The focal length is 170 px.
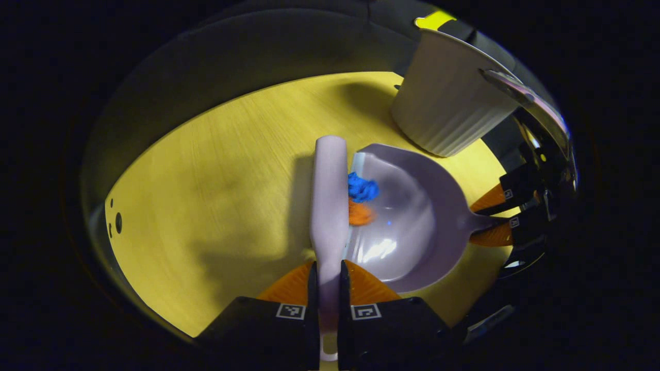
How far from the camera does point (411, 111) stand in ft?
0.716

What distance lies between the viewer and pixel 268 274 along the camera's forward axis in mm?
162

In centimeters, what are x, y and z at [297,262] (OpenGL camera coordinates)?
(-3.8, -9.9, -17.3)

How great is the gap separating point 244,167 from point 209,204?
3.12 inches

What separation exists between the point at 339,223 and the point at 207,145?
25.9 centimetres

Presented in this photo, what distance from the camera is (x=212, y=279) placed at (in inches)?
5.66

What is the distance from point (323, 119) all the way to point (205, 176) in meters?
0.221

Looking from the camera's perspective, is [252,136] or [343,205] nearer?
[343,205]

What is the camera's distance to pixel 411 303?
0.061m

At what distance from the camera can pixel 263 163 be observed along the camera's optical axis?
0.713 feet

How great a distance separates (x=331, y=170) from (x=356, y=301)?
0.122 meters

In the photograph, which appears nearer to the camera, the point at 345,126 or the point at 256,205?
the point at 256,205

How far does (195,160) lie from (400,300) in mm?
319

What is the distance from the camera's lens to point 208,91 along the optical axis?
17.5 centimetres

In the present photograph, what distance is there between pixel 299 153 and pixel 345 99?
0.184 meters

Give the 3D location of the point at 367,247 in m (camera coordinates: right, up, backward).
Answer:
(0.046, -0.081, -0.184)

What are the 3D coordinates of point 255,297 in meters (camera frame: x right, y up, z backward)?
(-0.092, -0.153, -0.146)

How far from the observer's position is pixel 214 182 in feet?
0.642

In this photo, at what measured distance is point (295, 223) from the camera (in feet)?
0.629

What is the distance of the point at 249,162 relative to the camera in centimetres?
21.5
